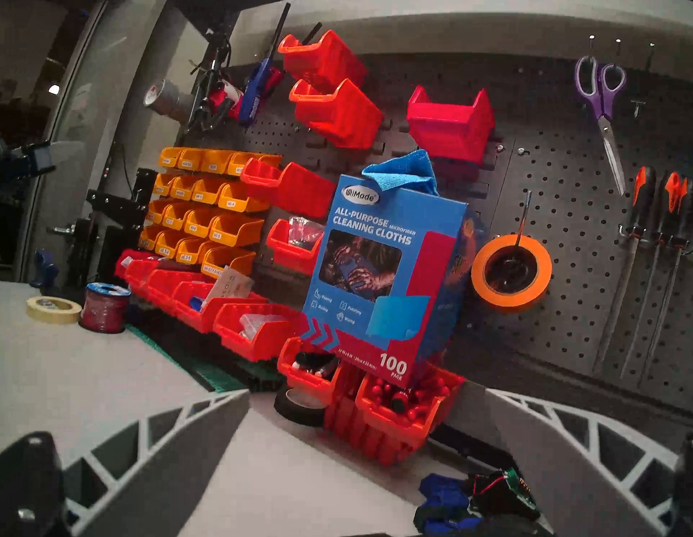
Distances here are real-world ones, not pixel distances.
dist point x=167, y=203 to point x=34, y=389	64 centimetres
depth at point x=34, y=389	41 centimetres
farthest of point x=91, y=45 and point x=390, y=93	point x=91, y=45
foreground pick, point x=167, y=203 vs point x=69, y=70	point x=167, y=203
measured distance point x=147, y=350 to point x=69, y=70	214 centimetres
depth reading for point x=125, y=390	50 centimetres
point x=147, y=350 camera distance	68 centimetres
